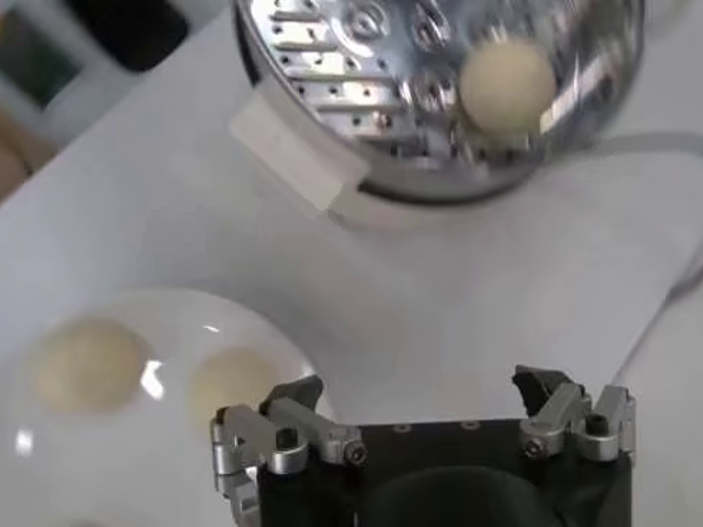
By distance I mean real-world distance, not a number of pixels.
> Please estimate how far pixel [176, 410] lies from pixel [82, 247]. No need to be exact.
174 millimeters.
> Please estimate how far pixel [241, 281] lies from pixel [587, 22]. No need to be exact.
388 millimeters.
> Please estimate how far pixel [424, 335] lies from pixel [457, 184]. No need to be exact.
214 millimeters.
> how far away is pixel [424, 335] from the camera in this shot
No need to be exact.
505 millimeters.
> Who's farther from the camera here, pixel [82, 247] or pixel [587, 22]?
Pixel [82, 247].
> What's the depth of pixel [176, 410] in this frame? No need to be exact.
451 millimeters.
> Need depth of pixel [241, 281] from the camera. No need to be exact.
478 millimeters.
> Which is nearest the camera out of pixel [457, 184] and pixel [700, 196]?
Pixel [457, 184].
